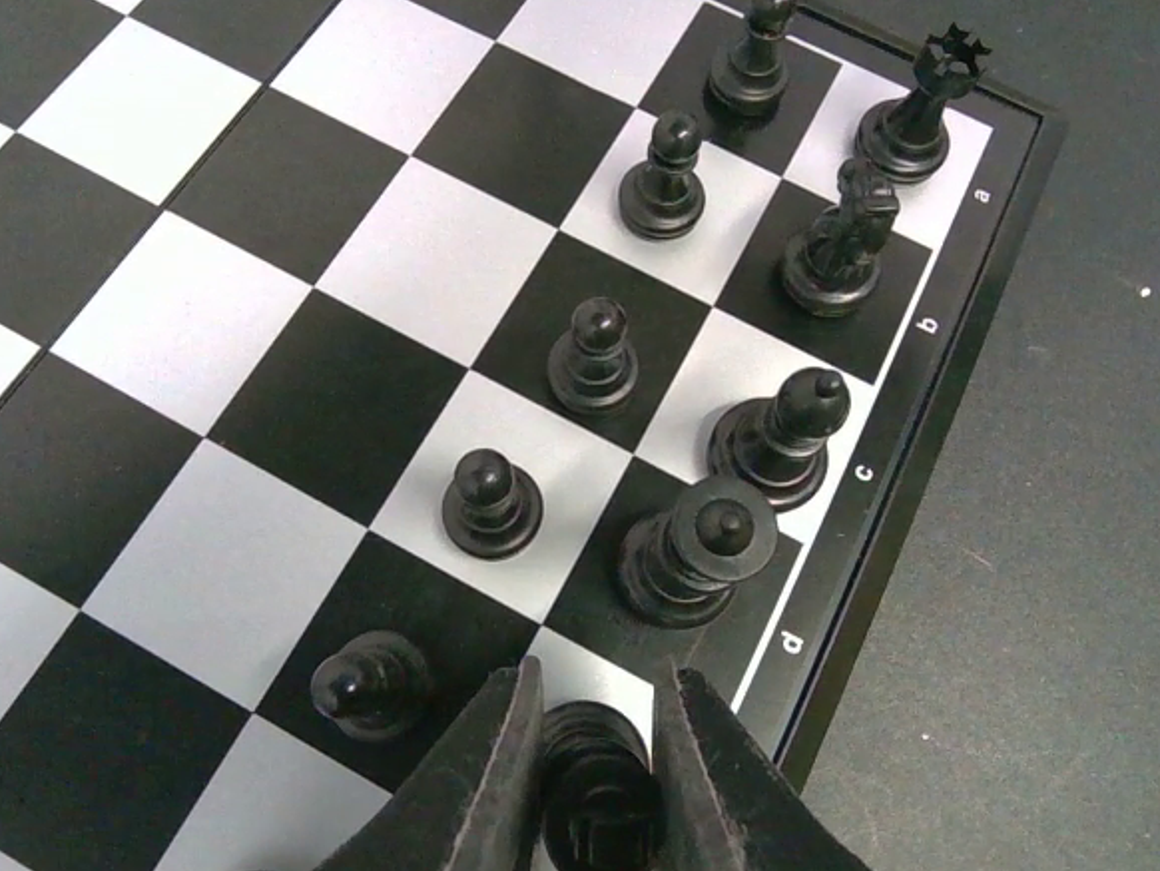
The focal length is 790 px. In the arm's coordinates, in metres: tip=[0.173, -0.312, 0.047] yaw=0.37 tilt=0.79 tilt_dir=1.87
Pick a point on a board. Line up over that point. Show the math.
Board: at (288, 222)
Spot straight below the gripper: (596, 712)
Offset right in the image: about -0.055 m
Offset up in the image: about 0.082 m
Image right, in the arm's axes = (cos(yaw), sin(yaw)) = (cos(0.37), sin(0.37)) = (0.932, 0.362)
Image up, in the arm's axes = (-sin(yaw), cos(yaw)) = (-0.362, 0.932)
Move = offset right * image right + offset up * image up = -0.055 * (0.932, 0.362) + 0.082 * (-0.362, 0.932) = (-0.081, 0.057) m
Target = tip + move = (0.173, -0.312) + (-0.081, 0.057) = (0.092, -0.255) m
Length of the move = sqrt((-0.081)^2 + 0.057^2) = 0.099 m
Already lined up (within 0.02 m)? 0.099 >= 0.02, so no
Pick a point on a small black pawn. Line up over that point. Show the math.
Small black pawn: at (660, 192)
Spot straight below the gripper: (596, 712)
Offset right in the image: about 0.011 m
Offset up in the image: about 0.086 m
Image right, in the arm's axes = (cos(yaw), sin(yaw)) = (cos(0.37), sin(0.37)) = (0.932, 0.362)
Image up, in the arm's axes = (-sin(yaw), cos(yaw)) = (-0.362, 0.932)
Move = offset right * image right + offset up * image up = 0.011 * (0.932, 0.362) + 0.086 * (-0.362, 0.932) = (-0.021, 0.084) m
Target = tip + move = (0.173, -0.312) + (-0.021, 0.084) = (0.152, -0.228) m
Length of the move = sqrt((-0.021)^2 + 0.084^2) = 0.087 m
Already lined up (within 0.02 m)? 0.087 >= 0.02, so no
